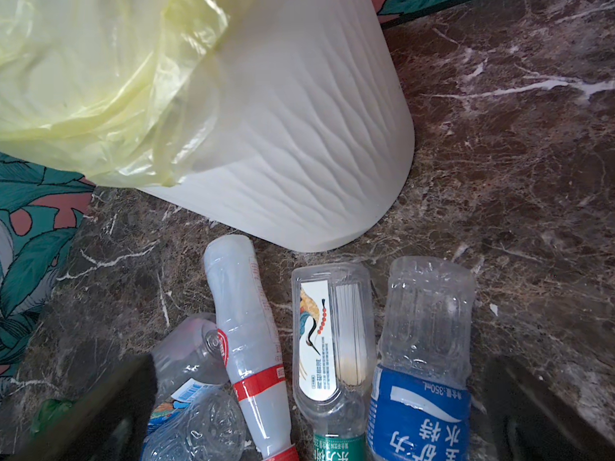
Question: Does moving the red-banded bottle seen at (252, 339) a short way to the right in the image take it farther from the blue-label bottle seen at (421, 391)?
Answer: No

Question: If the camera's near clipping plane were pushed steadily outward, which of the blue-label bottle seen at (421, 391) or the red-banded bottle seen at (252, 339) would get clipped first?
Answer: The blue-label bottle

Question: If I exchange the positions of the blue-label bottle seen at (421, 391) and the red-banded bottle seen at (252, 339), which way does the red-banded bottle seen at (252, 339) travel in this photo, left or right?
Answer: Right

